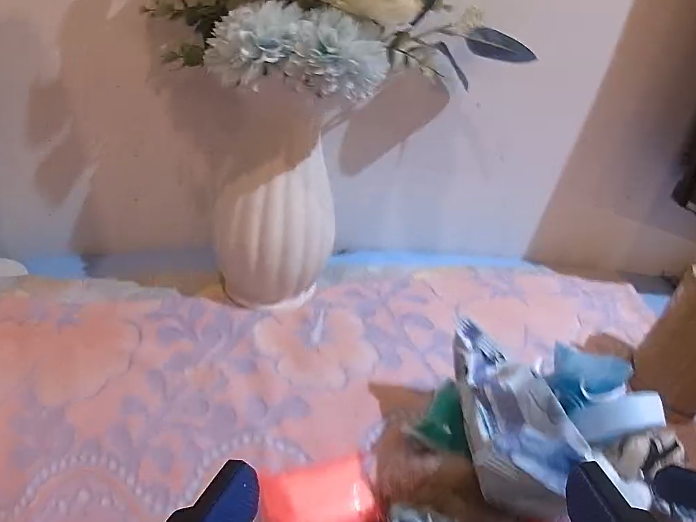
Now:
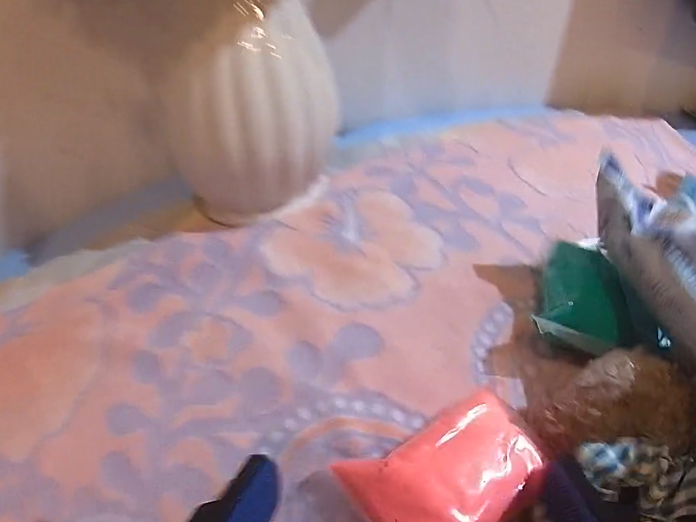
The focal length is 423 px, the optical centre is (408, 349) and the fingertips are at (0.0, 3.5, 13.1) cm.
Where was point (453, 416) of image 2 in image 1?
[327, 463]
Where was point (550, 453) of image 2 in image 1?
[380, 503]
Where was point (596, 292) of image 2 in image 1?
[456, 415]
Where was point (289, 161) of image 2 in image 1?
[287, 273]
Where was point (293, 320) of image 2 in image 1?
[258, 382]
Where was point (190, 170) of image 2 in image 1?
[221, 253]
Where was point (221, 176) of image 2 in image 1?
[240, 268]
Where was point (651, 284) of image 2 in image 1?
[467, 417]
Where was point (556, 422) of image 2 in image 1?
[389, 487]
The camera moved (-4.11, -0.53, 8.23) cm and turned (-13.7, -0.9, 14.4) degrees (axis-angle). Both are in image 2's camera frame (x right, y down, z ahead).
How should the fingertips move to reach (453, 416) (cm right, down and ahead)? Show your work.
In image 1: (327, 463)
Lens distortion: small
Without the rotation = (327, 463) rotated by (13.7, 0.9, -14.4) degrees = (354, 375)
Shift in x = 354 - 453 = -99 px
Pixels from centre = 354 - 408 = -54 px
Depth = (focal length · move right - pixels from centre · move ahead) / shift = (423 · (-4.11) - (-54) · 8.23) / (-99) = (-1738.53 - (-444.42)) / (-99) = -1294.11 / (-99) = 13.1 cm
Right of the camera = (x - centre x) · depth / focal length = (453 - 408) · 13.1 / 423 = 1.4 cm
Down from the camera = (y - centre y) · depth / focal length = (416 - 349) · 13.1 / 423 = 2.1 cm
From the fingertips = (right, down, depth) - fingertips = (1.4, 2.1, 13.1) - (0.0, 3.5, 13.1) = (1.4, -1.4, 0.0) cm
Between the fingers? maybe
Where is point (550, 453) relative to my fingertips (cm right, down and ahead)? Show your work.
In image 1: (380, 503)
Lens distortion: small
Without the rotation = (380, 503) rotated by (13.7, 0.9, -14.4) degrees = (413, 398)
Shift in x = 413 - 550 = -137 px
Pixels from centre = 413 - 408 = 5 px
Depth = (focal length · move right - pixels from centre · move ahead) / shift = (423 · (-4.11) - 5 · 8.23) / (-137) = (-1738.53 - 41.15) / (-137) = -1779.68 / (-137) = 13.0 cm
Right of the camera ≈ 4.6 cm
Down from the camera ≈ 3.4 cm
From the fingertips = (right, down, depth) - fingertips = (4.6, 3.4, 13.0) - (0.0, 3.5, 13.1) = (4.6, -0.1, -0.1) cm
Between the fingers? maybe
